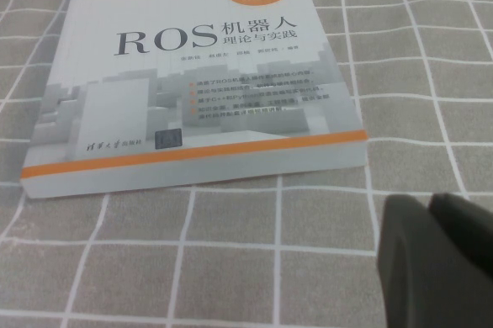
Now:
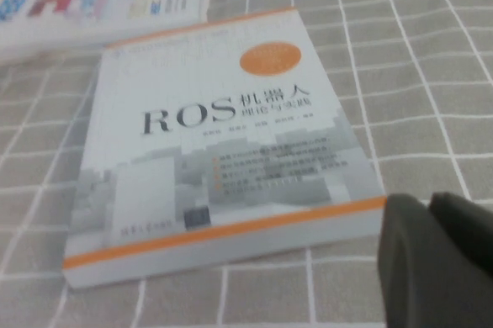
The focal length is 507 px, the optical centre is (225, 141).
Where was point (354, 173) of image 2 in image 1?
[335, 106]
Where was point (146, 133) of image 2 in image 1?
[121, 53]
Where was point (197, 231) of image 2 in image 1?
[167, 152]
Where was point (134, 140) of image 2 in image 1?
[107, 60]
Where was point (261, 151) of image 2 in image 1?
[241, 80]
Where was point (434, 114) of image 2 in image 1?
[421, 56]
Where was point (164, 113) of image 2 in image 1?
[141, 35]
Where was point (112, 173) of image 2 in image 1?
[81, 90]
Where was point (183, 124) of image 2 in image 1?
[161, 47]
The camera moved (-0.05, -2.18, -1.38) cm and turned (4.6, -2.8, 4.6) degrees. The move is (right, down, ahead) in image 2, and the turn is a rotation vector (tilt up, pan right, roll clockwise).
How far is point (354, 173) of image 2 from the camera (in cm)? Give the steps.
In image 1: (335, 106)
Lens distortion: small
With the camera's turn undone = (335, 106) rotated by (-4.6, 2.8, -4.6) degrees = (359, 137)
Shift in y = 137 - 173 = -36 px
Pixels from centre = 137 - 141 = -4 px
Depth = (focal length * move down - pixels from centre * move ahead) / shift = (507 * (-2.18) - (-4) * (-1.38)) / (-36) = (-1105.26 - 5.52) / (-36) = -1110.78 / (-36) = 30.9 cm
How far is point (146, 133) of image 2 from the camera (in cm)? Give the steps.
In image 1: (121, 53)
Lens distortion: small
With the camera's turn undone = (121, 53) rotated by (-4.6, 2.8, -4.6) degrees = (143, 102)
Shift in y = 102 - 133 = -31 px
Pixels from centre = 102 - 141 = -39 px
Depth = (focal length * move down - pixels from centre * move ahead) / shift = (507 * (-2.18) - (-39) * (-1.38)) / (-31) = (-1105.26 - 53.82) / (-31) = -1159.08 / (-31) = 37.4 cm
